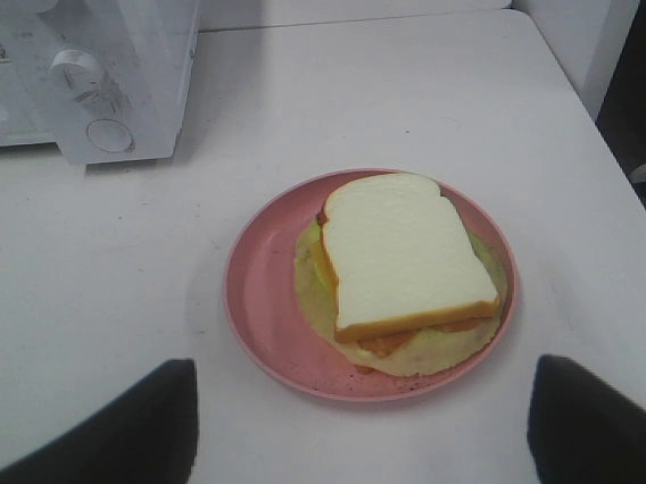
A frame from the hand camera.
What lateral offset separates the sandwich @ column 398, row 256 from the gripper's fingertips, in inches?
Best guess: 1.2 in to the right.

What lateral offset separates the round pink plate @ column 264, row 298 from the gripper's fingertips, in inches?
Best guess: 2.7 in to the left.

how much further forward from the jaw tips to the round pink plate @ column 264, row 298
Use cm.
It's 28.5 cm.

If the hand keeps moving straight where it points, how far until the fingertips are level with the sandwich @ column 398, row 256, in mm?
Around 260 mm forward.

